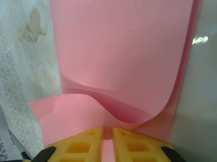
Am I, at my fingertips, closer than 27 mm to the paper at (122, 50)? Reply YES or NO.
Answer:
NO
